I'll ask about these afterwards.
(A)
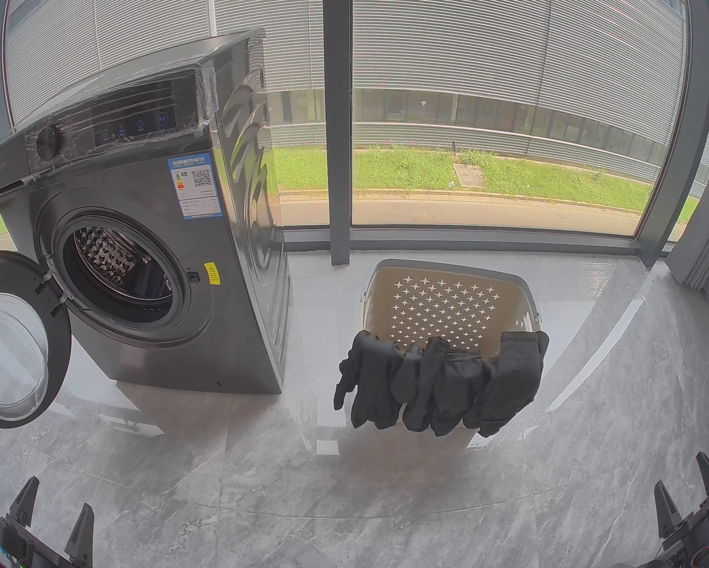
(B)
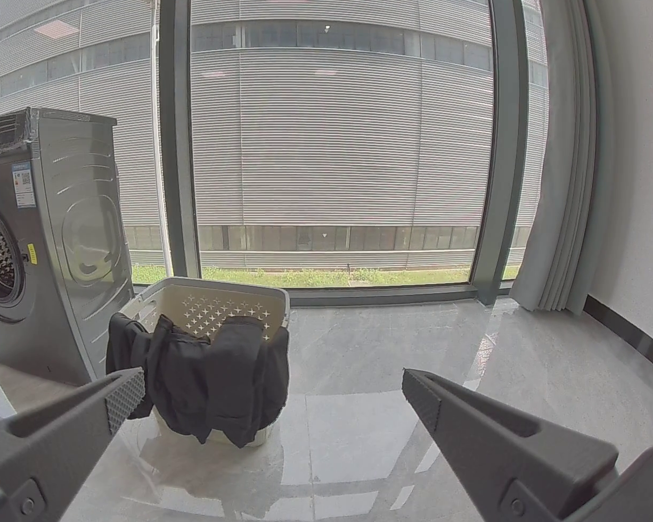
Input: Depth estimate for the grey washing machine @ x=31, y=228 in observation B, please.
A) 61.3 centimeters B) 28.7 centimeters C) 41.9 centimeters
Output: C)
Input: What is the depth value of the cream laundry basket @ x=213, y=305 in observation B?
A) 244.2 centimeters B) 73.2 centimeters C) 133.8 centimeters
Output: B)
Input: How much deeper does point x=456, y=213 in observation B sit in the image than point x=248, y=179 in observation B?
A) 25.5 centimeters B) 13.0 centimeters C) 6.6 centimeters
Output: A)
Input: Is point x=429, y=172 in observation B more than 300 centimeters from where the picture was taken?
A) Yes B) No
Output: B)
